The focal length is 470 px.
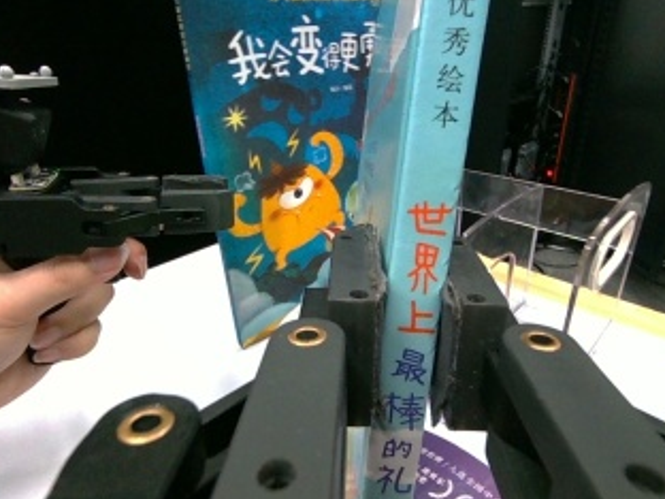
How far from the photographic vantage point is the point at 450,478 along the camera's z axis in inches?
9.07

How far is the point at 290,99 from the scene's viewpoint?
0.349 m

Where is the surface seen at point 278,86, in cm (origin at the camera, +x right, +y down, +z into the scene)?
(-3.9, -11.8, 33.9)

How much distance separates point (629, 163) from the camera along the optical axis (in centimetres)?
153.4

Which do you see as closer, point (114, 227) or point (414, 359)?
point (414, 359)

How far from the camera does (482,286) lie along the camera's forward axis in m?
0.082

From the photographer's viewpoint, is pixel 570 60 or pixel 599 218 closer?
pixel 599 218

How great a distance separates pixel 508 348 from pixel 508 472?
0.064 ft

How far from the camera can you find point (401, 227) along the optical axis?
0.079 meters

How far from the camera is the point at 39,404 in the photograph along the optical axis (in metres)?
0.365

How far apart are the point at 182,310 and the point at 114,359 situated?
0.081m

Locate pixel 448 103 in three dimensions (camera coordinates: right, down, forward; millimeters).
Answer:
(19, -23, 73)

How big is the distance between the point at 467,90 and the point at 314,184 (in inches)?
12.62

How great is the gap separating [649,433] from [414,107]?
55mm

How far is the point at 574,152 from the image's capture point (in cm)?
180.9

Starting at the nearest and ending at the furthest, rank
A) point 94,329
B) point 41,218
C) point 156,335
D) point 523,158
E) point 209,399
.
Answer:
point 41,218 → point 94,329 → point 209,399 → point 156,335 → point 523,158

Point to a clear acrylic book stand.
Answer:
(591, 246)

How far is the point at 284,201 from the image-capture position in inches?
14.87
